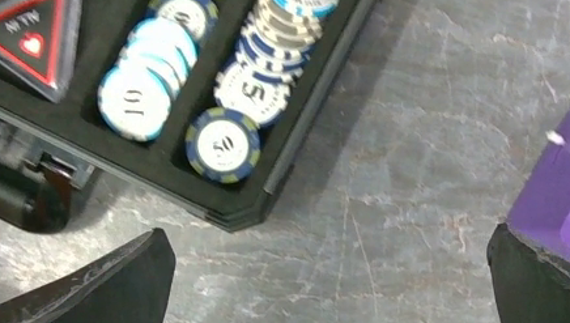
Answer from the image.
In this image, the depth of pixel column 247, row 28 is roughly 0.306 meters.
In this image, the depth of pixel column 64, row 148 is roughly 0.298 meters.
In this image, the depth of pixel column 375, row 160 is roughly 0.341 meters.
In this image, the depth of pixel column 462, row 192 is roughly 0.336 meters.
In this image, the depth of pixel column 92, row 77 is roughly 0.304 meters.
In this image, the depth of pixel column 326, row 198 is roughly 0.341 meters.
